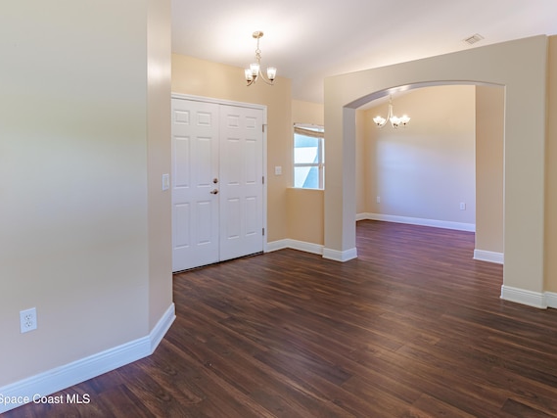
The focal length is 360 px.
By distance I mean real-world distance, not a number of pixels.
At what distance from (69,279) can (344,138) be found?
11.9ft

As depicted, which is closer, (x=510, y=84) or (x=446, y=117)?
(x=510, y=84)

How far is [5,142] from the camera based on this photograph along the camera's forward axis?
176 centimetres

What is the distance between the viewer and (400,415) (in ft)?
5.97

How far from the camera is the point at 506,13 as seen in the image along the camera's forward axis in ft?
14.2

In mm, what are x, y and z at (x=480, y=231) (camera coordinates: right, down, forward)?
(2710, 303, 4844)

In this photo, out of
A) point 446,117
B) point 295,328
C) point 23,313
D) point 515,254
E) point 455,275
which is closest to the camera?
point 23,313

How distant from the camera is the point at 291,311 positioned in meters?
3.14

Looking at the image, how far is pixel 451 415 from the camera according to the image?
182 cm

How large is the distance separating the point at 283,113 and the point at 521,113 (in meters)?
3.08

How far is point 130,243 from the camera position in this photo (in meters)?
2.28

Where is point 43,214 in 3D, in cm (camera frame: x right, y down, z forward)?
(-129, 3, 192)

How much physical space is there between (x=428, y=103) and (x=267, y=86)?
4.13 metres

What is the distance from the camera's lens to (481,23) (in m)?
4.60

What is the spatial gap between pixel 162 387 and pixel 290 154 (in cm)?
413

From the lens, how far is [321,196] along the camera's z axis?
5157mm

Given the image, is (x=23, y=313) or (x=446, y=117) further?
(x=446, y=117)

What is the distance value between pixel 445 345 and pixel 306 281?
1686 millimetres

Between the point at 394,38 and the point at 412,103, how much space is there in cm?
319

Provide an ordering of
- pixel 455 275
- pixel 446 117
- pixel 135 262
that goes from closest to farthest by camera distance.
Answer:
pixel 135 262, pixel 455 275, pixel 446 117

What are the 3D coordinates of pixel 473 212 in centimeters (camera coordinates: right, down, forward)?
(381, 8, 705)

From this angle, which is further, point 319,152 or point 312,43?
point 319,152

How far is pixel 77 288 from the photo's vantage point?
206 centimetres
